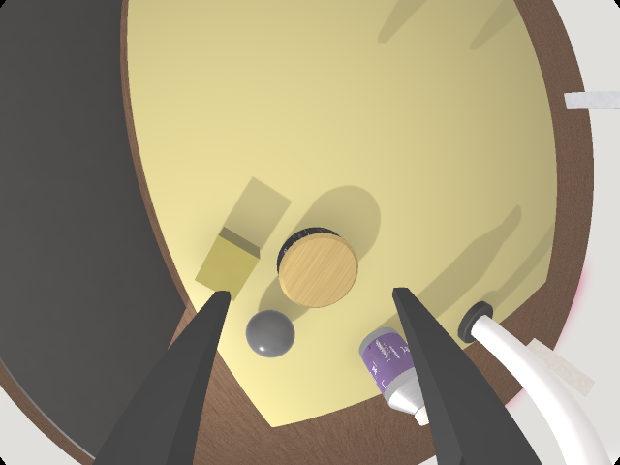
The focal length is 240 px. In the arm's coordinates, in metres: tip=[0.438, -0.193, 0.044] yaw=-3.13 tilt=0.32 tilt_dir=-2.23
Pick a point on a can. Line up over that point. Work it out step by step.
Can: at (317, 267)
Spot straight below the gripper: (284, 231)
Gap right in the picture ≈ 0.028 m
Gap up in the picture ≈ -0.030 m
Picture right, in the arm's axes = (cos(yaw), sin(yaw)) = (cos(-3.13), sin(-3.13)) = (-1.000, -0.012)
Picture up, in the arm's axes = (-sin(yaw), cos(yaw)) = (0.012, -1.000)
Move = gap right × picture right + gap up × picture up = 0.028 × (-1.000, -0.012) + (-0.030) × (0.012, -1.000) = (-0.028, 0.030) m
Goal = tip + move = (0.438, -0.193) + (-0.028, 0.030) = (0.410, -0.163) m
Length of the move = √((-0.028)² + 0.030²) = 0.041 m
Lined up before moving (within 0.02 m)? 0.041 ≥ 0.02, so no
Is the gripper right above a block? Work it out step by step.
Block: at (229, 263)
Spot straight below the gripper: (284, 231)
Gap right in the picture ≈ -0.058 m
Gap up in the picture ≈ -0.018 m
Picture right, in the arm's axes = (cos(yaw), sin(yaw)) = (cos(-3.13), sin(-3.13)) = (-1.000, -0.012)
Picture up, in the arm's axes = (-sin(yaw), cos(yaw)) = (0.012, -1.000)
Move = gap right × picture right + gap up × picture up = -0.058 × (-1.000, -0.012) + (-0.018) × (0.012, -1.000) = (0.058, 0.019) m
Goal = tip + move = (0.438, -0.193) + (0.058, 0.019) = (0.496, -0.174) m
Length of the move = √(0.058² + 0.019²) = 0.061 m
Lined up (within 0.02 m)? 0.061 ≥ 0.02, so no
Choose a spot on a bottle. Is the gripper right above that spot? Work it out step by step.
Bottle: at (393, 371)
Spot straight below the gripper: (284, 231)
Gap right in the picture ≈ 0.112 m
Gap up in the picture ≈ -0.162 m
Picture right, in the arm's axes = (cos(yaw), sin(yaw)) = (cos(-3.13), sin(-3.13)) = (-1.000, -0.012)
Picture up, in the arm's axes = (-sin(yaw), cos(yaw)) = (0.012, -1.000)
Move = gap right × picture right + gap up × picture up = 0.112 × (-1.000, -0.012) + (-0.162) × (0.012, -1.000) = (-0.114, 0.161) m
Goal = tip + move = (0.438, -0.193) + (-0.114, 0.161) = (0.324, -0.032) m
Length of the move = √((-0.114)² + 0.161²) = 0.197 m
Lined up (within 0.02 m)? 0.197 ≥ 0.02, so no
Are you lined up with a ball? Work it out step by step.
Ball: at (270, 333)
Spot straight below the gripper: (284, 231)
Gap right in the picture ≈ -0.025 m
Gap up in the picture ≈ -0.094 m
Picture right, in the arm's axes = (cos(yaw), sin(yaw)) = (cos(-3.13), sin(-3.13)) = (-1.000, -0.012)
Picture up, in the arm's axes = (-sin(yaw), cos(yaw)) = (0.012, -1.000)
Move = gap right × picture right + gap up × picture up = -0.025 × (-1.000, -0.012) + (-0.094) × (0.012, -1.000) = (0.024, 0.094) m
Goal = tip + move = (0.438, -0.193) + (0.024, 0.094) = (0.462, -0.099) m
Length of the move = √(0.024² + 0.094²) = 0.097 m
Lined up (within 0.02 m)? 0.097 ≥ 0.02, so no
